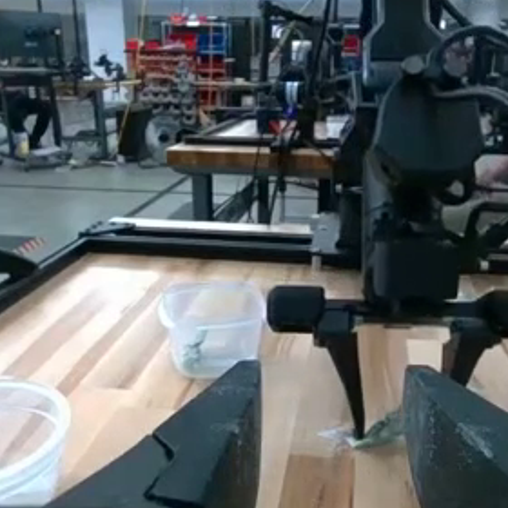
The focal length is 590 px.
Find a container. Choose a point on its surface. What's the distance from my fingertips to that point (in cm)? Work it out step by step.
Where the fingertips would meet: pixel (342, 396), depth: about 11.0 cm
Container: pixel (207, 331), depth: about 46.3 cm
Ahead = object depth - fingertip depth = 46.3 - 11.0 = 35.3 cm
Right of the fingertips: about -7.3 cm
Down from the fingertips: about 1.0 cm
Total distance = sqrt(ahead^2 + right^2 + down^2) = sqrt(35.3^2 + (-7.3)^2 + 1.0^2) = 36.1 cm
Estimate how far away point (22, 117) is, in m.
4.69
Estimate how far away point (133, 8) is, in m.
4.53
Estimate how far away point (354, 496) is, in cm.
35.6
